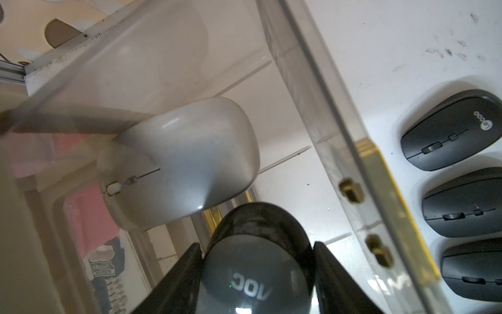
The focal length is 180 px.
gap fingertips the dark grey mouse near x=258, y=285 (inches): 0.7
